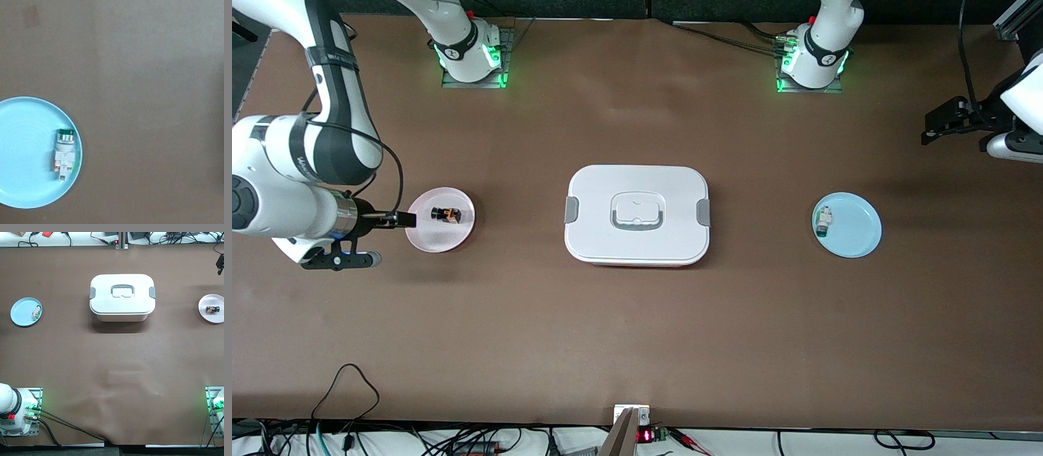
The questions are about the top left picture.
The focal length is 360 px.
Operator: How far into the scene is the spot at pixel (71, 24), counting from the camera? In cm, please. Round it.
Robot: 58
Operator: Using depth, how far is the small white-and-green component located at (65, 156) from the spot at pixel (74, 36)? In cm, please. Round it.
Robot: 19
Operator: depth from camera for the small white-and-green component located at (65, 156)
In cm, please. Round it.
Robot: 56
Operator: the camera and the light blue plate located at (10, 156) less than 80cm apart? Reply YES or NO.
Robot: YES
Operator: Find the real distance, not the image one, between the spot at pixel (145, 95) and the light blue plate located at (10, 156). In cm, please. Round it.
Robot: 24
